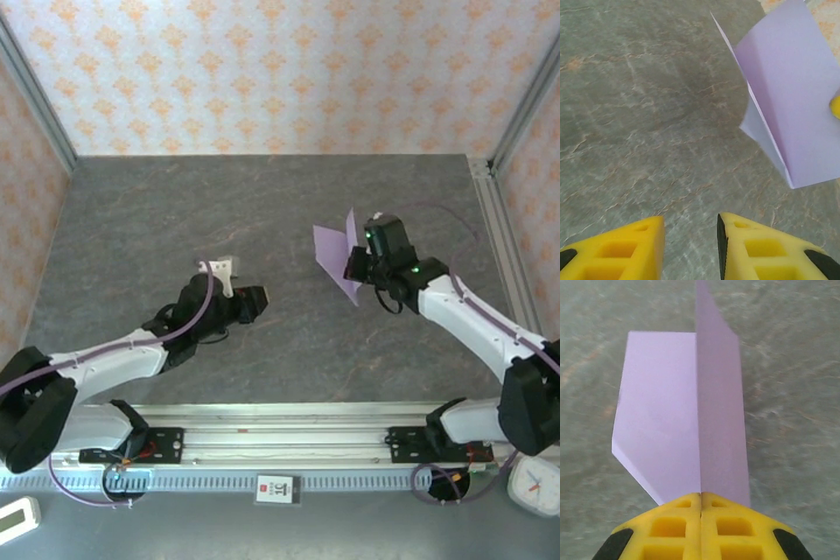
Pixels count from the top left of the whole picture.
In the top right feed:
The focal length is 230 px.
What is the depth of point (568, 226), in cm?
16.5
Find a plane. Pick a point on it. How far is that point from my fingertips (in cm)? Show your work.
Where the fingertips would meet: pixel (691, 225), depth ≈ 9.4 cm
Plane: pixel (796, 105), depth ≈ 23.6 cm
Forward = object depth - fingertip depth = 23.6 - 9.4 = 14.2 cm
Right of the fingertips ≈ 11.1 cm
Down from the fingertips ≈ -7.1 cm
Total distance = sqrt(forward^2 + right^2 + down^2) = sqrt(14.2^2 + 11.1^2 + (-7.1)^2) = 19.4 cm
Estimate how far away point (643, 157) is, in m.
0.227
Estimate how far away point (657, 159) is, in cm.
23.7
